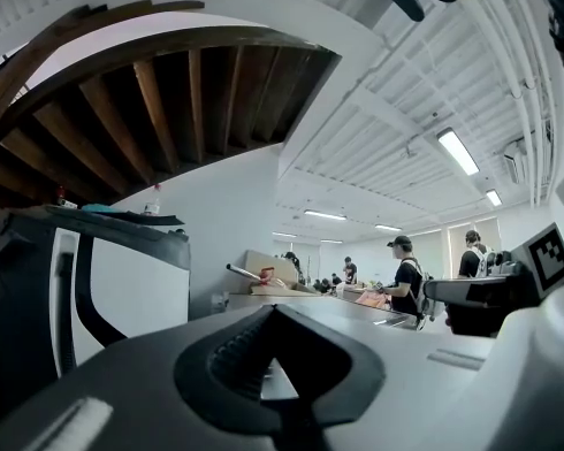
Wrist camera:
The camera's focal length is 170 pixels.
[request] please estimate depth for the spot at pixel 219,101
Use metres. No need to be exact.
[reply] 1.09 m
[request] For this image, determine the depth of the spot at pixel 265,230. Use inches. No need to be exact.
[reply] 78 in
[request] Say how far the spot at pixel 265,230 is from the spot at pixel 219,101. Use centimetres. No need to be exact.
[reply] 135 cm
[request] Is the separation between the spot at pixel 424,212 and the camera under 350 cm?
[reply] no
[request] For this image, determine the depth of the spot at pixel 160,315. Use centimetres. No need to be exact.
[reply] 38 cm
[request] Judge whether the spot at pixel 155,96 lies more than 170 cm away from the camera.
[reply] no
